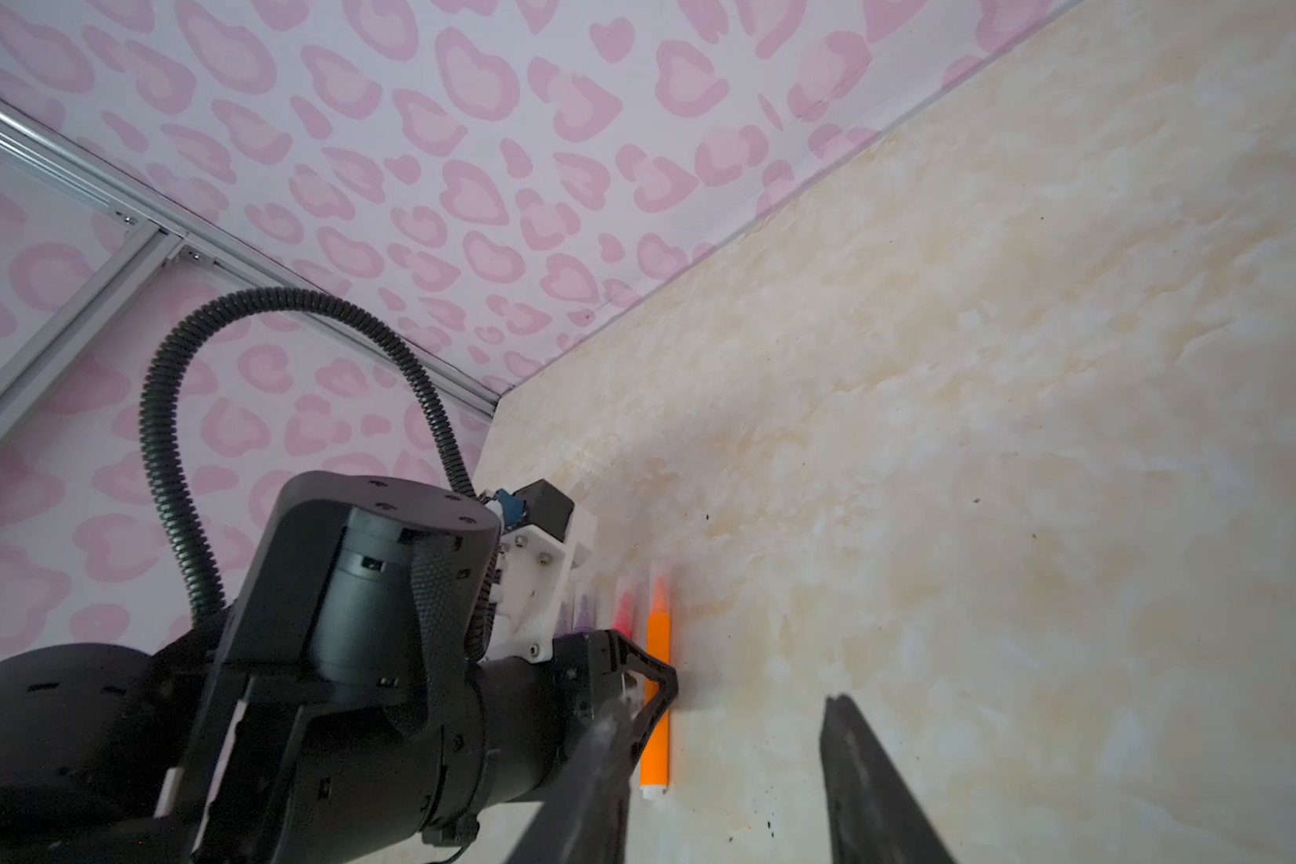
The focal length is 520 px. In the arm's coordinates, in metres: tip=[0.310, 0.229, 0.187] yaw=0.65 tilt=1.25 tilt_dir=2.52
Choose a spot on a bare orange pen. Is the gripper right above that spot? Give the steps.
Bare orange pen: pixel (656, 753)
Going straight down, the gripper lands at: (1025, 799)
Offset right in the image ≈ -0.192 m
Offset up in the image ≈ 0.032 m
Image right, in the arm's axes = (cos(yaw), sin(yaw)) = (cos(0.65), sin(0.65)) = (0.796, 0.605)
Image up, in the arm's axes = (-sin(yaw), cos(yaw)) = (-0.605, 0.796)
Move = offset right * image right + offset up * image up = -0.192 * (0.796, 0.605) + 0.032 * (-0.605, 0.796) = (-0.172, -0.091) m
Goal = tip + move = (0.310, 0.229) + (-0.172, -0.091) = (0.138, 0.138) m
Distance to move = sqrt((-0.172)^2 + (-0.091)^2) = 0.195 m
Lined up (within 0.02 m)? 0.195 >= 0.02, so no
